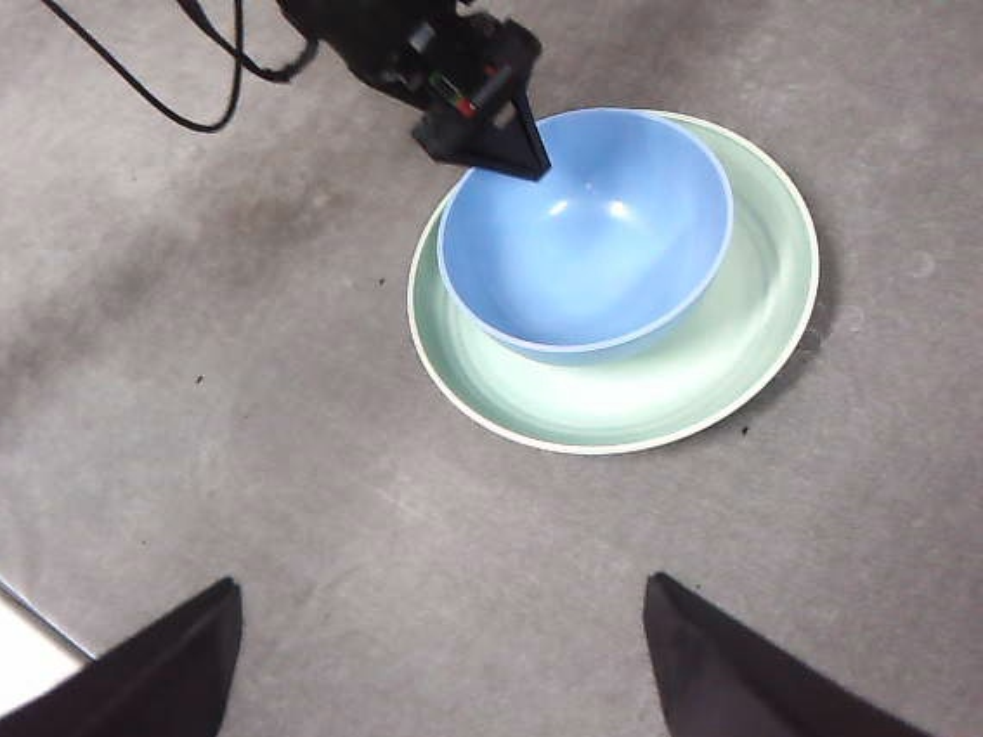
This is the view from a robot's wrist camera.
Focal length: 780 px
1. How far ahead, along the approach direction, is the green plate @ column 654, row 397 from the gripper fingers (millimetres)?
about 254 millimetres
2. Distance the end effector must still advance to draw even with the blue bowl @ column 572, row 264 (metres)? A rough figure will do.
about 0.32 metres
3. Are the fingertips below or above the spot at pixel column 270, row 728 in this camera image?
above
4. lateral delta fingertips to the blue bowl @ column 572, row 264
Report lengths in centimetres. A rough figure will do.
7 centimetres right
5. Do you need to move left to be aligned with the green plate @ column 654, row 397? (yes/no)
no
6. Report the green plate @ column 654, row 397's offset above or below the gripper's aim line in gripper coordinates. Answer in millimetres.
59 millimetres down
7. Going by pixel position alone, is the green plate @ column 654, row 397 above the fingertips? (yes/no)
yes
